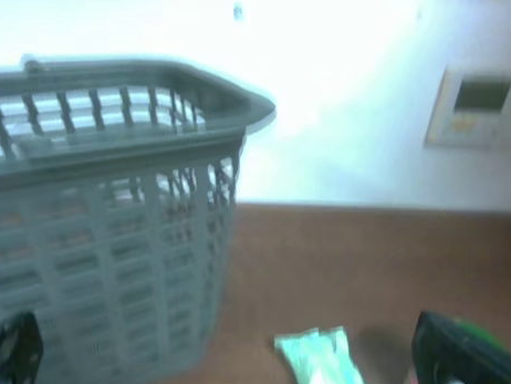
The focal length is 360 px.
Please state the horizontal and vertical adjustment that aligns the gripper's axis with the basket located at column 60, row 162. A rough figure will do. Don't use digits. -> Left nine centimetres; up one centimetre
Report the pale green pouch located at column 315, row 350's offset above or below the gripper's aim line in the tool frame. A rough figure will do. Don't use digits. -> Down twenty-two centimetres
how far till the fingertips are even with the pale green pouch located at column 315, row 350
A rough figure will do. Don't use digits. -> Twenty centimetres
